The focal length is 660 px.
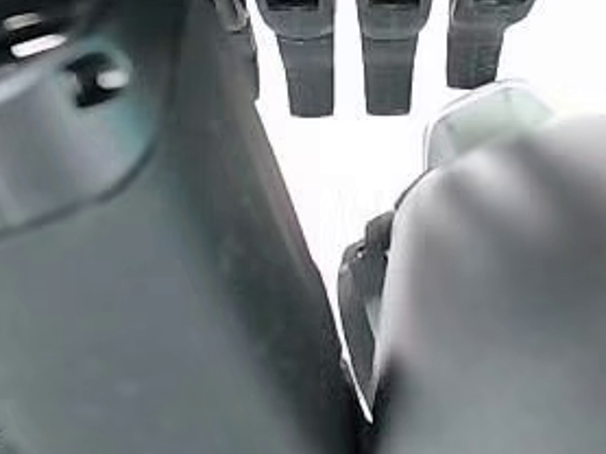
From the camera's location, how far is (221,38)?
0.063m

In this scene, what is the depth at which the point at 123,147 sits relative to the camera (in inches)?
2.06

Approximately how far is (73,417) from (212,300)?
0.72 inches

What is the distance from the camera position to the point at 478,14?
113mm

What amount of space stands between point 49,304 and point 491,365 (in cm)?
5.8

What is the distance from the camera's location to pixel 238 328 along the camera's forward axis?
6.6 centimetres

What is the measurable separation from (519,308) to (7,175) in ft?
0.235

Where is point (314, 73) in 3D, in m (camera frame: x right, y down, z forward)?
(0.002, -0.033, 0.137)

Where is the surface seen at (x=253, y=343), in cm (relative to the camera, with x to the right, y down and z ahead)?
(-0.5, 1.2, 6.8)

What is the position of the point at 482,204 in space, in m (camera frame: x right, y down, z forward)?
(0.033, -0.004, 0.118)

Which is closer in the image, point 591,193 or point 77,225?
point 77,225

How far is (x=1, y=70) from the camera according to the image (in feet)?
0.158

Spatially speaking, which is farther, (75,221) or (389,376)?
(389,376)

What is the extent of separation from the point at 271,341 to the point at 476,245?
5.1 cm

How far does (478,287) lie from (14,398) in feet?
0.218

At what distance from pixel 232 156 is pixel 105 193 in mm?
13

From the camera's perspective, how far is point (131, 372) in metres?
0.065

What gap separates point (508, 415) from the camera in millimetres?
83

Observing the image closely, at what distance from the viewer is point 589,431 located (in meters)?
0.077

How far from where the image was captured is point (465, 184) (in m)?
0.130
